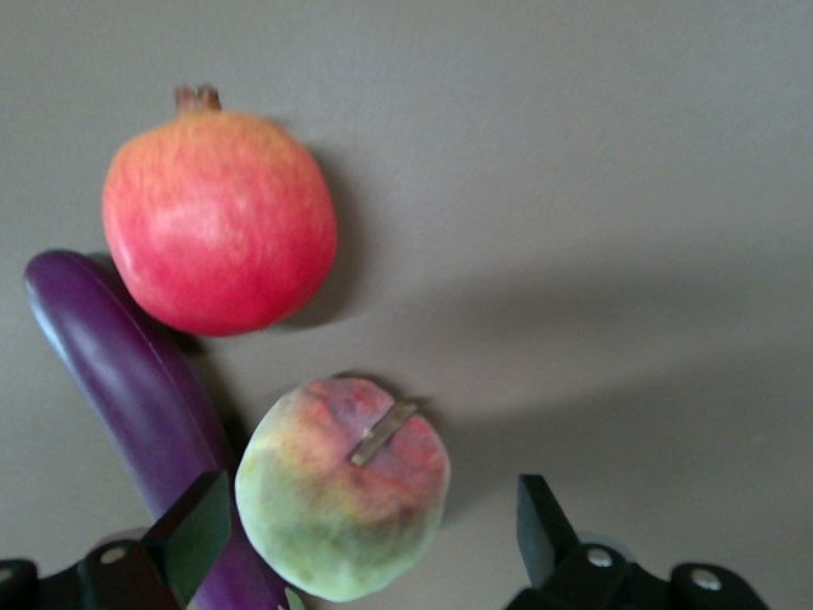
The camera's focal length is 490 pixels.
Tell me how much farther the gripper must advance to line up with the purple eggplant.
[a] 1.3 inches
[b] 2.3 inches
a
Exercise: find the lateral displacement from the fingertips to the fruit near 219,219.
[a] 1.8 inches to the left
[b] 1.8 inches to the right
a
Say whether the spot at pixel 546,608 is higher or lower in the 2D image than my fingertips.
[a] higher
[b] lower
b
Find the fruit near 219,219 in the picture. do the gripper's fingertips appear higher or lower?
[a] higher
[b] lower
b
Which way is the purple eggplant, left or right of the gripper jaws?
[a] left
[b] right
a
